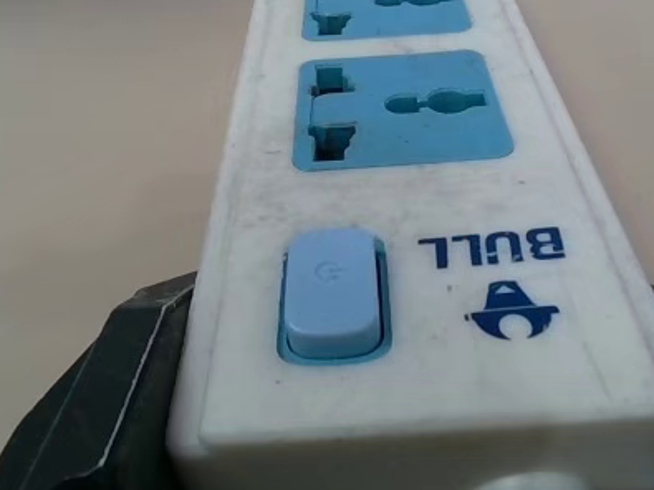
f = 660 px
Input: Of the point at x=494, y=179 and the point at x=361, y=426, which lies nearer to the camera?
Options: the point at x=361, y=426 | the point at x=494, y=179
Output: the point at x=361, y=426
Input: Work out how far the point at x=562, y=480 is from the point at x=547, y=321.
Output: 1.7 centimetres
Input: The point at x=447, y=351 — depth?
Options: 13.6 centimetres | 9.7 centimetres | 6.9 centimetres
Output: 6.9 centimetres
